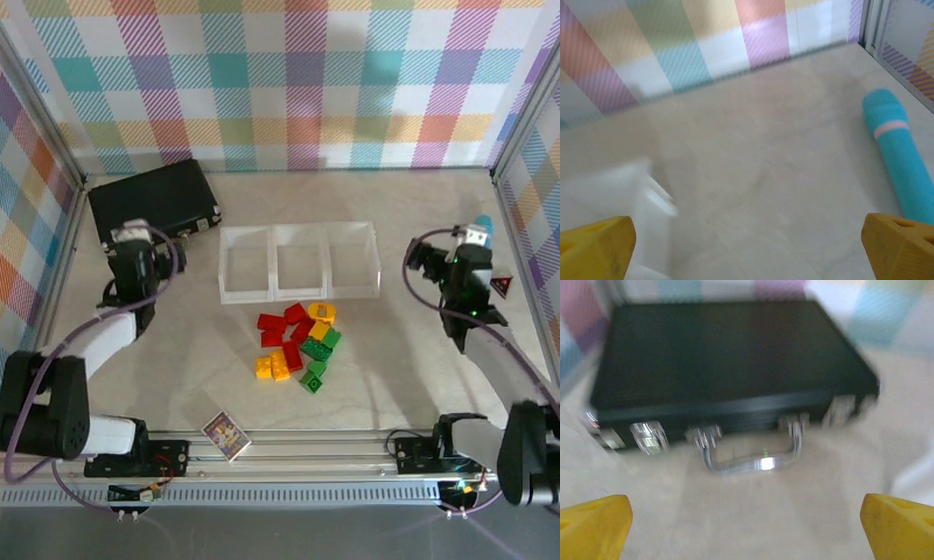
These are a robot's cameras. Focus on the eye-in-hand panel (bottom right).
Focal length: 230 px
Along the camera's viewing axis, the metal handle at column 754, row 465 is 23.4 cm out.
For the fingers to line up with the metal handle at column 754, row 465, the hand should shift 1.0 cm to the right.
